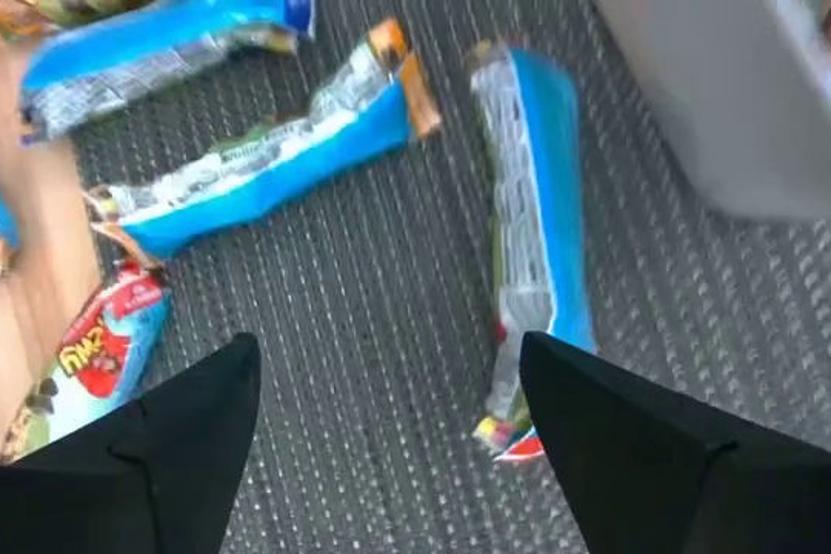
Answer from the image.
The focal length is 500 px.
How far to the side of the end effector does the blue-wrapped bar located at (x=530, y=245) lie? The side-to-side move that centers the gripper on the blue-wrapped bar located at (x=530, y=245) is 4.1 cm right.
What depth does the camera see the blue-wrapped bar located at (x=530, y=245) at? Judging by eye, the blue-wrapped bar located at (x=530, y=245) is 15.0 cm from the camera.
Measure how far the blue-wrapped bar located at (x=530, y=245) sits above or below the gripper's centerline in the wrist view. In the tool frame, the up-or-down offset from the tool line to the blue-wrapped bar located at (x=530, y=245) is 1.2 cm up.
